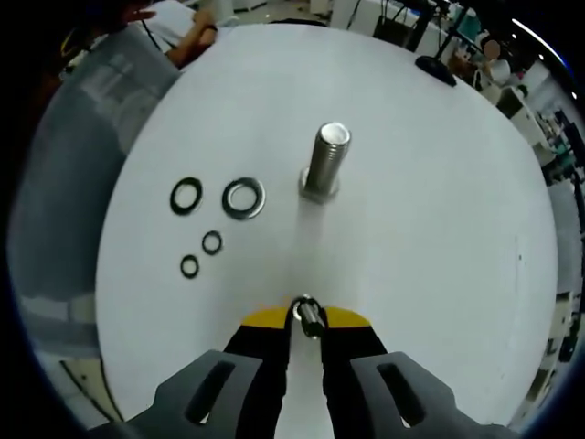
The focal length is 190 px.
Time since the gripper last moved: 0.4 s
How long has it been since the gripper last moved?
It has been 0.4 s since the gripper last moved.
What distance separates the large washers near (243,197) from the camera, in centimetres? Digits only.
15.0
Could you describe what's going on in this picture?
A gripper with yellow-marked fingertips is holding a small metal part over a white tabletop. A bolt stands on its head on the table, with several rings lying to its left. Behind the table there is a cluttered room with part of a person visible.
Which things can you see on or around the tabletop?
I can see an upright bolt, several ring-shaped washers, a gripper holding a small metal part, a grey translucent bin at the left, and part of a person in the background.
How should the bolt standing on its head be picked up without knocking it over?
Grip it gently around its shaft from both sides and lift it straight up.
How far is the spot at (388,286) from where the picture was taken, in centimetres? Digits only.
13.7
